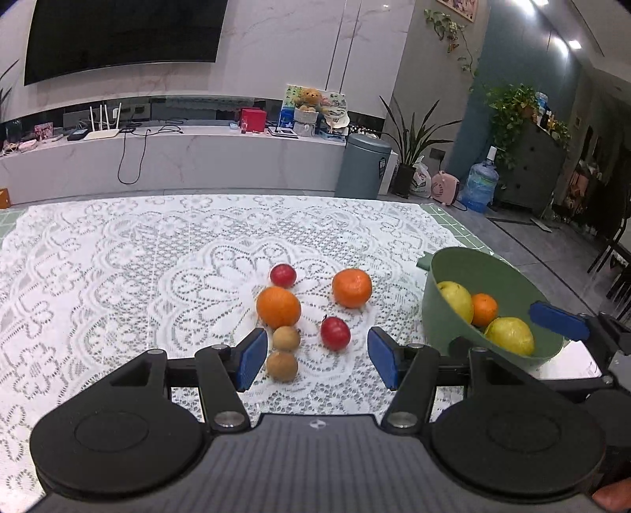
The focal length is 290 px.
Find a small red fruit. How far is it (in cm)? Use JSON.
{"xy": [334, 330], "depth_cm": 28.2}
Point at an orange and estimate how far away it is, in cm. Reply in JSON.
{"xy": [279, 309], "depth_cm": 27.8}
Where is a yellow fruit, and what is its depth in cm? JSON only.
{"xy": [511, 334], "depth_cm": 27.8}
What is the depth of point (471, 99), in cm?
194.1
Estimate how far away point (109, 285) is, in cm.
29.0
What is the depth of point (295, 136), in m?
1.561
